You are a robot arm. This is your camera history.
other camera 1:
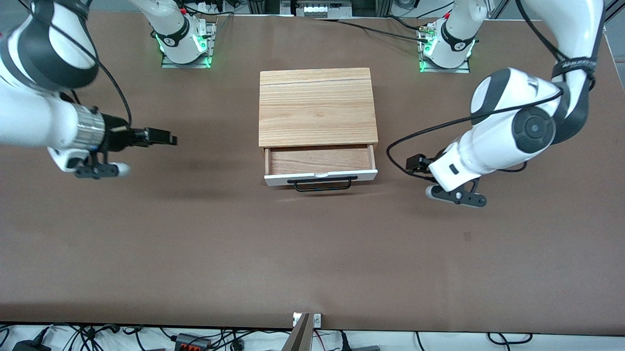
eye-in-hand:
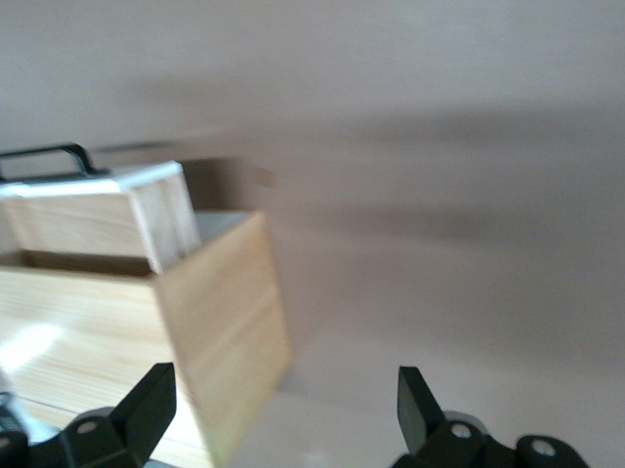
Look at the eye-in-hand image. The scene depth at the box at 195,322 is 38.7 centimeters.
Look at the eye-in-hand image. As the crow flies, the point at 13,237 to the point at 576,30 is 68.2 centimeters.
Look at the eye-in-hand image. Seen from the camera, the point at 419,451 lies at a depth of 9.5 centimeters.
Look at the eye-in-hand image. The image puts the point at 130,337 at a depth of 37.2 centimeters.
